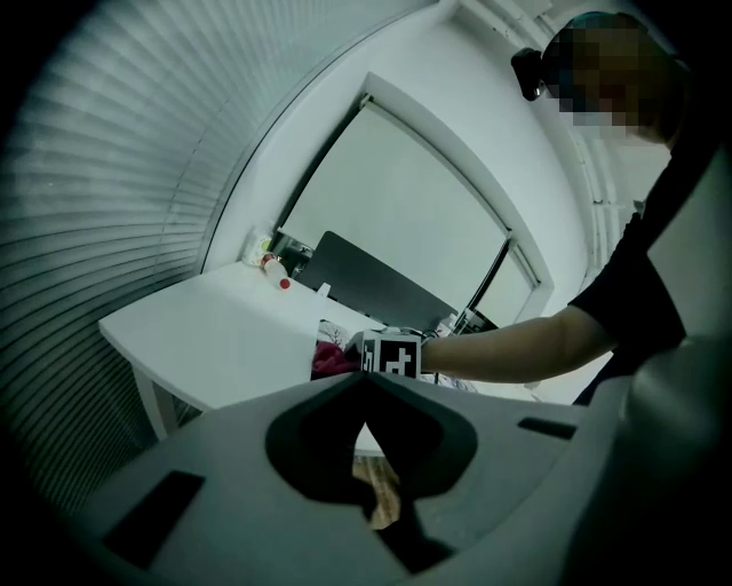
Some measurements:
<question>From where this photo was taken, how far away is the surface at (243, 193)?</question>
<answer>Depth: 39.0 cm.</answer>
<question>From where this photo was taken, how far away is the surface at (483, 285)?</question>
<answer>Depth: 124.3 cm.</answer>
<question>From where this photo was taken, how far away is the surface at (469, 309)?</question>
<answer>Depth: 125.2 cm.</answer>
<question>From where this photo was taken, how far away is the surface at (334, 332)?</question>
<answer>Depth: 50.3 cm.</answer>
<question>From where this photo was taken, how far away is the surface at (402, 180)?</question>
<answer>Depth: 81.2 cm.</answer>
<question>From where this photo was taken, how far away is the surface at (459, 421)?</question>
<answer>Depth: 5.1 cm.</answer>
